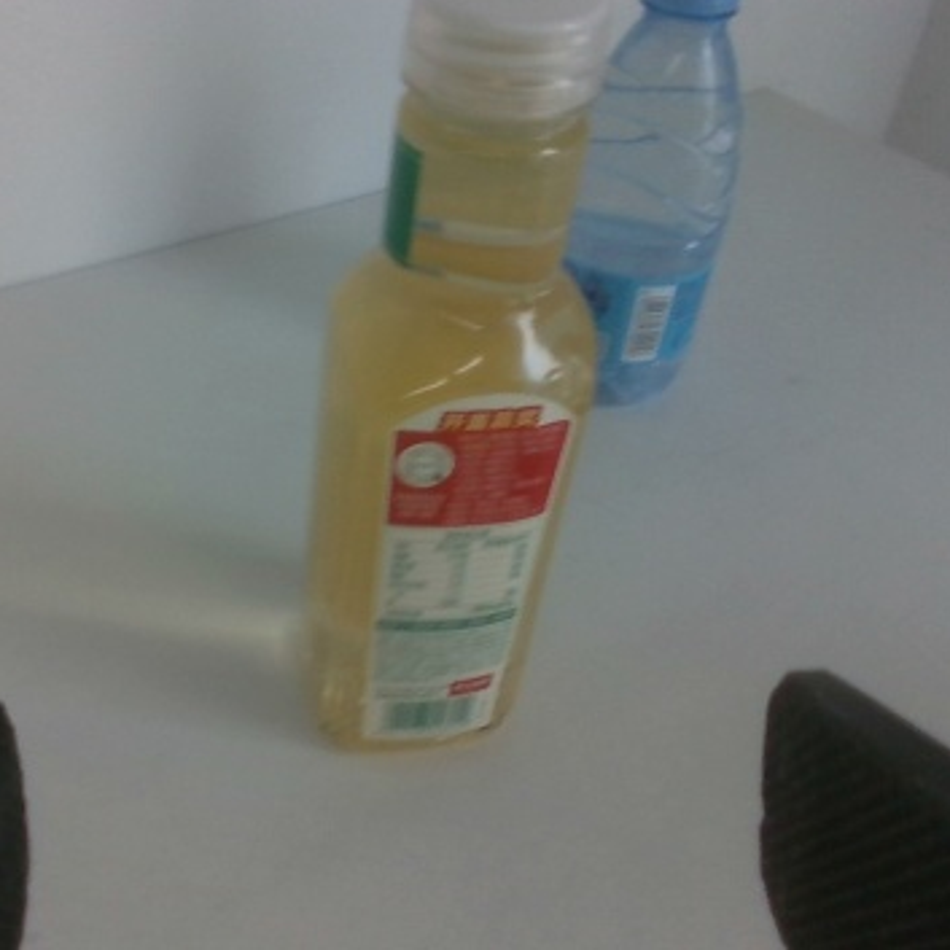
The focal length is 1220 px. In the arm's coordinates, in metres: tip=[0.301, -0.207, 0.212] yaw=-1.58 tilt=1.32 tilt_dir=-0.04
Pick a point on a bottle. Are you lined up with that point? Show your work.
Bottle: at (458, 345)
Going straight down, the gripper lands: below the picture
Error right in the picture ≈ 0.021 m
Error up in the picture ≈ 0.143 m
Picture right, in the arm's axes = (cos(yaw), sin(yaw)) = (cos(-1.58), sin(-1.58)) = (-0.009, -1.000)
Picture up, in the arm's axes = (-sin(yaw), cos(yaw)) = (1.000, -0.009)
Move = error right × picture right + error up × picture up = 0.021 × (-0.009, -1.000) + 0.143 × (1.000, -0.009) = (0.143, -0.022) m
Goal = tip + move = (0.301, -0.207) + (0.143, -0.022) = (0.444, -0.229) m
Length of the move = √(0.143² + (-0.022)²) = 0.145 m
Lined up (within 0.02 m)? 0.145 ≥ 0.02, so no
